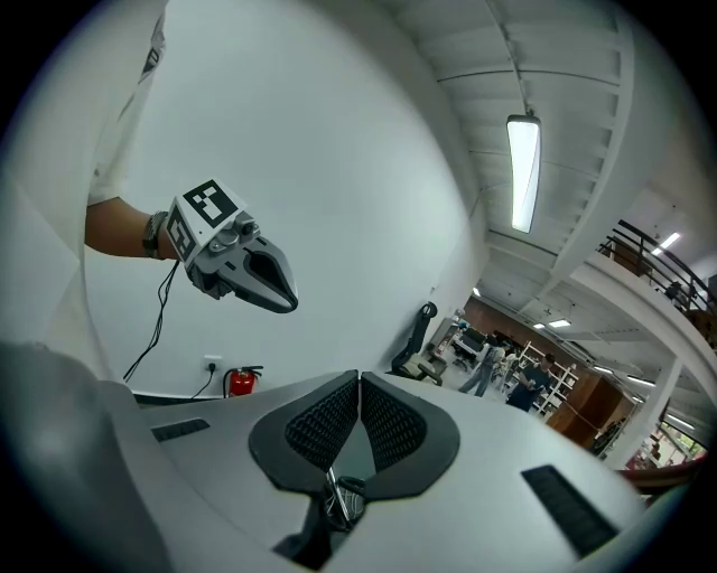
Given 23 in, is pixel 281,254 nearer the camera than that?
Yes.

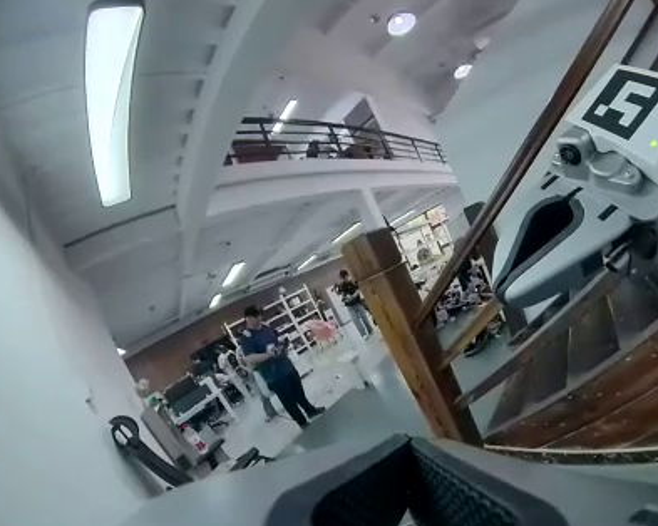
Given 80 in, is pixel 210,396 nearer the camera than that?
No.

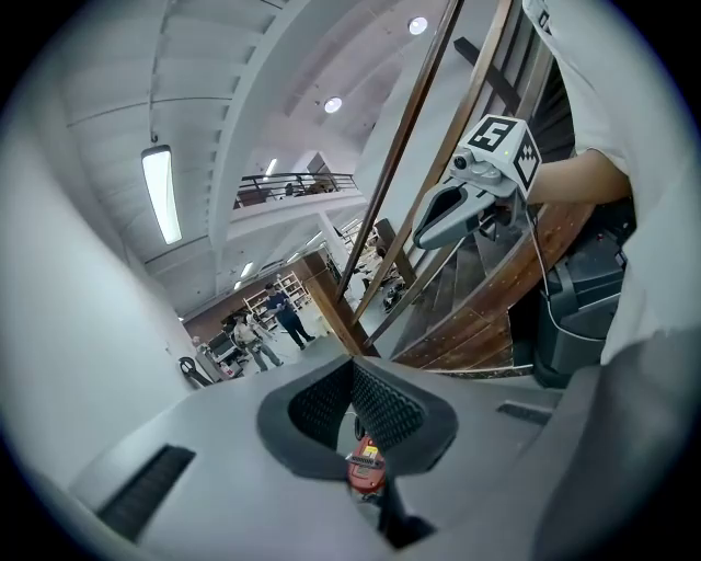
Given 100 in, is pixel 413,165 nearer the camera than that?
Yes.

